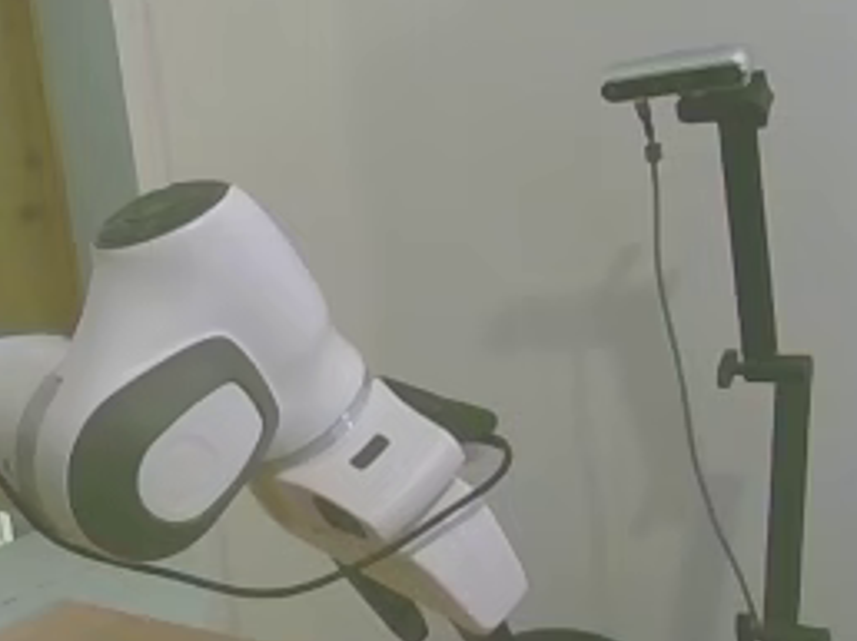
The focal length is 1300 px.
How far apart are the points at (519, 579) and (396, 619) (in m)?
0.166
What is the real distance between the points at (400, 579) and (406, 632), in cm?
13.3
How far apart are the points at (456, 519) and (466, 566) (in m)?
0.023
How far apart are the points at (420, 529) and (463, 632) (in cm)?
9.9
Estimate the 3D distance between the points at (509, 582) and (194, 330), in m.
0.203
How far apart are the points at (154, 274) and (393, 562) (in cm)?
20.4
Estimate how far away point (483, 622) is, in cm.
64.2
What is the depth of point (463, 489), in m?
0.632
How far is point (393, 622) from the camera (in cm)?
80.2
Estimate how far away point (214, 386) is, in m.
0.572
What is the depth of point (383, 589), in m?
0.791
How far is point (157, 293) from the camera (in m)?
0.577
